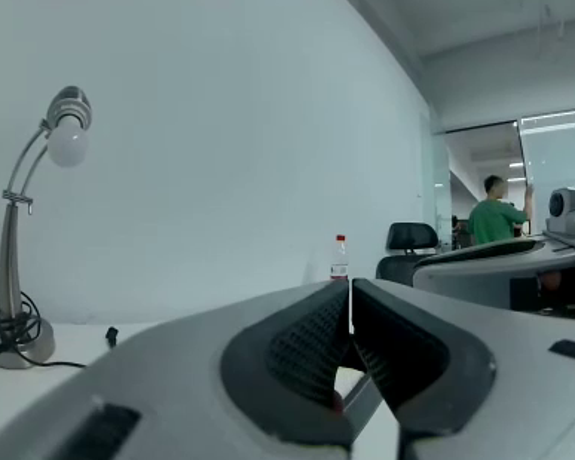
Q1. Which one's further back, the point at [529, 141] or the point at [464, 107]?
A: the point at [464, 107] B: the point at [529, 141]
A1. A

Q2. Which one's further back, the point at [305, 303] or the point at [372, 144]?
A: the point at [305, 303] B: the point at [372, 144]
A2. B

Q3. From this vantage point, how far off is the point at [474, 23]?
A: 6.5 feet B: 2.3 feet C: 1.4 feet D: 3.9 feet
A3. D

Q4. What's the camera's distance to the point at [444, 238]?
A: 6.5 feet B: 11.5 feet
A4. A

